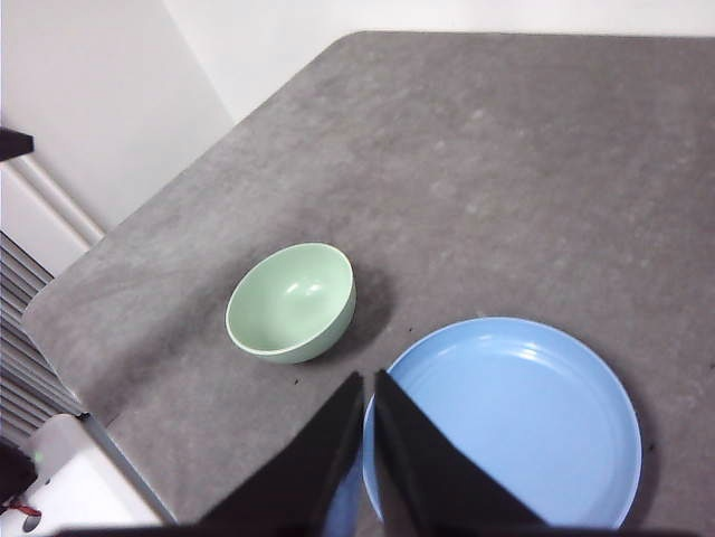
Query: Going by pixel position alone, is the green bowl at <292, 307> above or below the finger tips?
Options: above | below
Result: above
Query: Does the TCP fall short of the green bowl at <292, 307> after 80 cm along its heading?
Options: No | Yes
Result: No
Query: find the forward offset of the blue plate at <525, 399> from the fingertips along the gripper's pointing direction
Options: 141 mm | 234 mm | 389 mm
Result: 234 mm
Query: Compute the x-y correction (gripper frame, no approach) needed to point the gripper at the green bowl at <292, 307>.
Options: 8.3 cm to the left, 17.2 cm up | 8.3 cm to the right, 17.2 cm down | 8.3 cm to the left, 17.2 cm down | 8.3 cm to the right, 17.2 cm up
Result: 8.3 cm to the left, 17.2 cm down
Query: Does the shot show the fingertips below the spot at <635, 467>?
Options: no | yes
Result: no
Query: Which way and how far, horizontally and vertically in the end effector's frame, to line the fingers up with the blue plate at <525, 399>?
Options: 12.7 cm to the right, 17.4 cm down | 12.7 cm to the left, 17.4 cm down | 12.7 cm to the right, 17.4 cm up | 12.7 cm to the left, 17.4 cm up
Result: 12.7 cm to the right, 17.4 cm down
